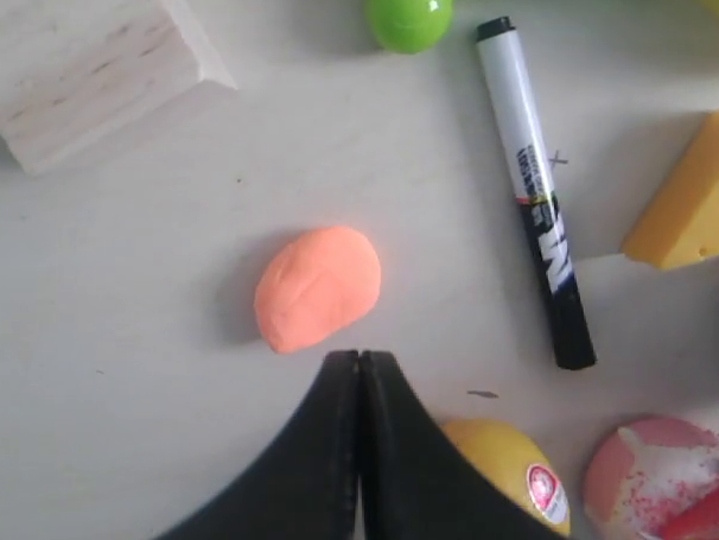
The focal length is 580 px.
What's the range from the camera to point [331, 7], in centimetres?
Close to 22.3 cm.
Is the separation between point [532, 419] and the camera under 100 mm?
No.
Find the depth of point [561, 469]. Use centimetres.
27.4 cm or so.
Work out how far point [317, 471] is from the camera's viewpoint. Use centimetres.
Its depth is about 7.5 cm.
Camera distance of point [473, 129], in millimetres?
Depth: 236 mm.
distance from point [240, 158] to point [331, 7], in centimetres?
I'd say 6.9 cm.
